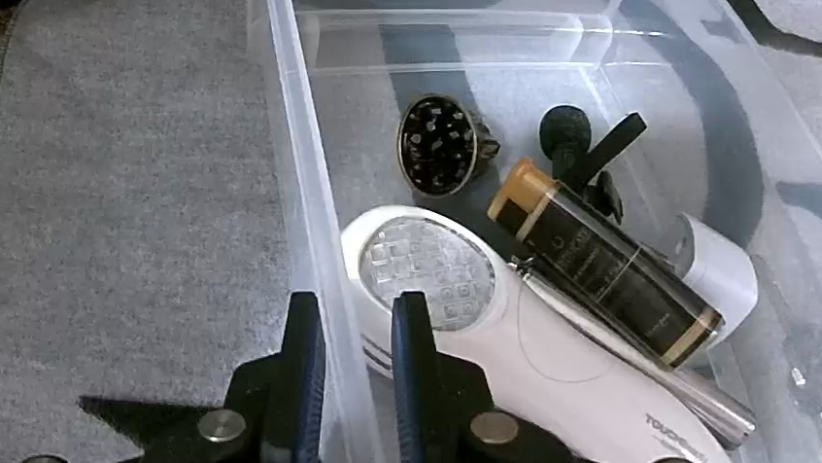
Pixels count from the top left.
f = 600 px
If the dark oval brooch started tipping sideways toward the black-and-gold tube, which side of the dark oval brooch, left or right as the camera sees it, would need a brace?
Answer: right
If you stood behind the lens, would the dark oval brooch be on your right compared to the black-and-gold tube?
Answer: no
